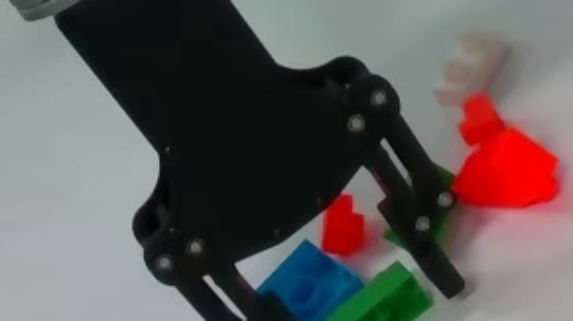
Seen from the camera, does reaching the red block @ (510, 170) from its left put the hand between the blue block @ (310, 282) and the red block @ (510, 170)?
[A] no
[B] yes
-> B
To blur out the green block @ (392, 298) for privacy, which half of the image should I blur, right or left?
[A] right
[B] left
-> A
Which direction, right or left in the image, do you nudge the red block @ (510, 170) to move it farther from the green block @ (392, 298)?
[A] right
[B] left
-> A
